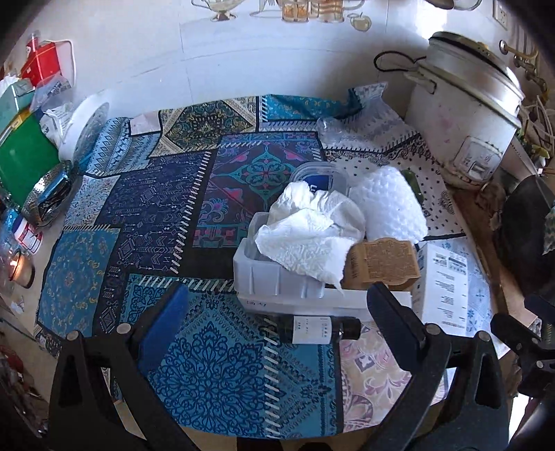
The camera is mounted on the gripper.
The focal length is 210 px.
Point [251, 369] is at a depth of 16.8 centimeters.
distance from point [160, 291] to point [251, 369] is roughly 13.4 centimeters
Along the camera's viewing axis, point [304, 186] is 21.8 centimeters out.
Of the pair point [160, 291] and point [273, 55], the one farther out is point [273, 55].
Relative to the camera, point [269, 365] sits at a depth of 17.1 centimeters.
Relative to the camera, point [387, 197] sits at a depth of 18.7 centimeters.
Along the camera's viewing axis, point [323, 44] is 31.3 centimeters out.
